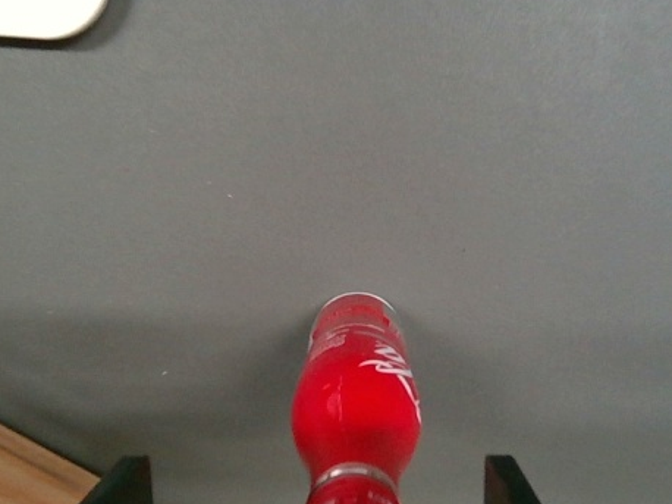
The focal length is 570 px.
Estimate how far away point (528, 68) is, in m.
0.300
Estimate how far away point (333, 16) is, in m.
0.294
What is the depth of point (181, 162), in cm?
30.7
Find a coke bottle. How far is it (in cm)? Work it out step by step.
Location: (355, 437)
Endpoints: (296, 448), (421, 435)
Apparent span = √((421 - 296)² + (448 - 435)²) = 126 px
True span ≈ 4.1 cm
Depth = focal length · true span / apparent span = 570 · 4.1 / 126 = 18.5 cm
